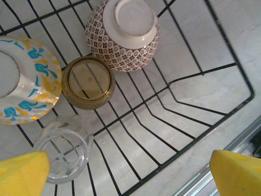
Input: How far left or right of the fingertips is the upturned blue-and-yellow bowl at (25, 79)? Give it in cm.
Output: 11.4 cm left
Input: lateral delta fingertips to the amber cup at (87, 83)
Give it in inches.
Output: 1.7 in left
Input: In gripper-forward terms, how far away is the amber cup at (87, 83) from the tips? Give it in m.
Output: 0.089 m
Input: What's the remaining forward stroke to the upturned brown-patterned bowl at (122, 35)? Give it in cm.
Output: 14.4 cm
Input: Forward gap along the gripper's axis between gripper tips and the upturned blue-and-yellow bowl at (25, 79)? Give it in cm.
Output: 9.8 cm
